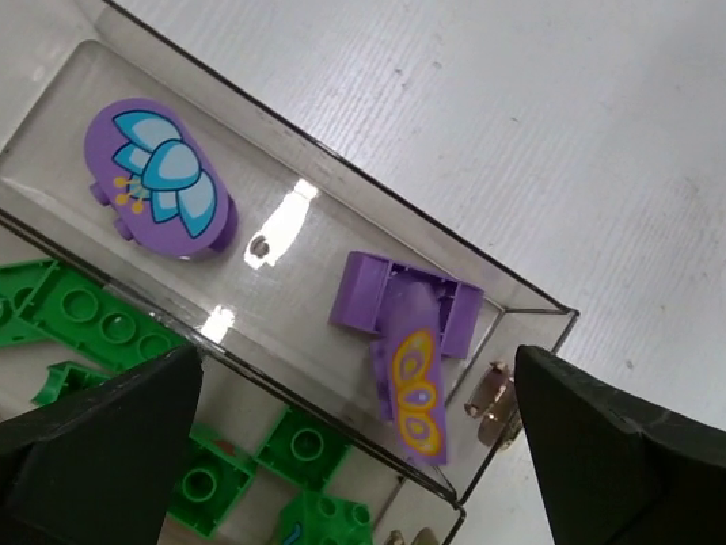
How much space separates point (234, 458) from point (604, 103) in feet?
0.771

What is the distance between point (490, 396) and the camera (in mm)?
207

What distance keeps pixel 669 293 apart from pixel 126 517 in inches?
9.97

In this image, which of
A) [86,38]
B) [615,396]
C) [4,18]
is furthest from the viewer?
[86,38]

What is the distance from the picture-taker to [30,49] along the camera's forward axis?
9.01 inches

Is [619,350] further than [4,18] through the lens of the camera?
Yes

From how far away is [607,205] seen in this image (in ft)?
0.838

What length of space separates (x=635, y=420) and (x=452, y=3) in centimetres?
22.3

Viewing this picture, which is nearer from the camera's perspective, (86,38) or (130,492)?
(130,492)

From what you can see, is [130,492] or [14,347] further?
[14,347]

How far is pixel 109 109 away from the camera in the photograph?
0.200m

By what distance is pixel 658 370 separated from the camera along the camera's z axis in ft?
0.834

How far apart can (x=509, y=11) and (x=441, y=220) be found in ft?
0.346

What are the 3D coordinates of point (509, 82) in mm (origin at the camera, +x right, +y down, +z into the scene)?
(69, -90, 253)

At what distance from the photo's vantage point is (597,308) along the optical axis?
0.828 ft

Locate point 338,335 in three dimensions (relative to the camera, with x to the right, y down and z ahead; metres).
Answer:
(-0.011, 0.028, 0.237)

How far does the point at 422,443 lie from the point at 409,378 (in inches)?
0.90

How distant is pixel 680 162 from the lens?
261mm

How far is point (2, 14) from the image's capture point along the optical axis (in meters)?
0.208

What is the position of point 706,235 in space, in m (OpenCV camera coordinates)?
(0.172, -0.019, 0.261)

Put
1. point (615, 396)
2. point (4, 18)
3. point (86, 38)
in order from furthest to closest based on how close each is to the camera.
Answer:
point (86, 38) > point (4, 18) > point (615, 396)

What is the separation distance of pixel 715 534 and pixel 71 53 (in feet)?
0.883

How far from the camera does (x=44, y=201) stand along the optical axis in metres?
0.227
